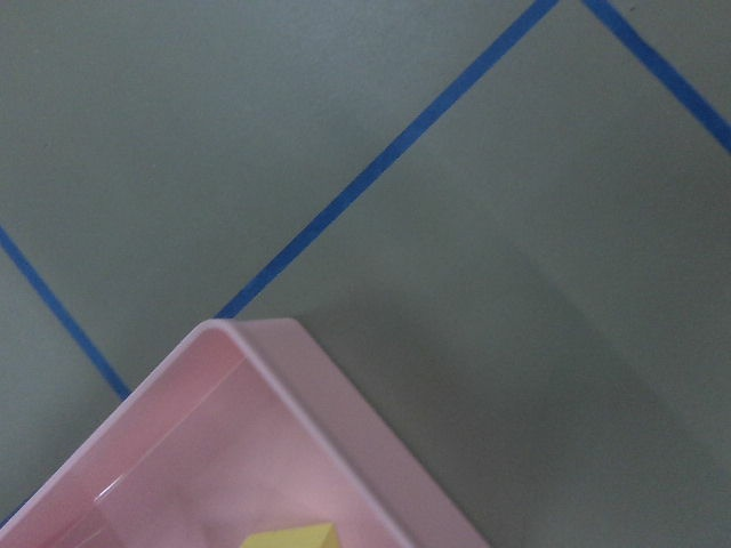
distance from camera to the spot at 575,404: 31.7 centimeters
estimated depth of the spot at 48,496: 30.3 centimeters
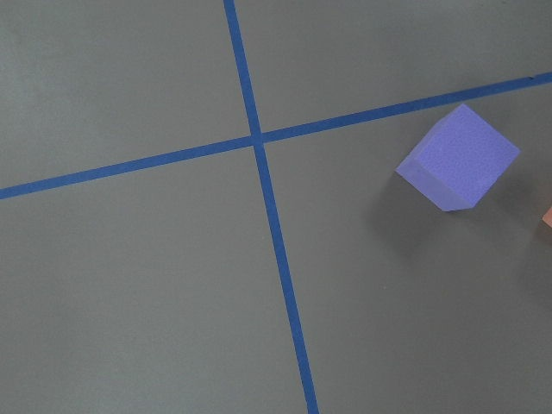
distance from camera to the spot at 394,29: 38.3 centimeters
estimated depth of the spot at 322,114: 38.3 centimeters
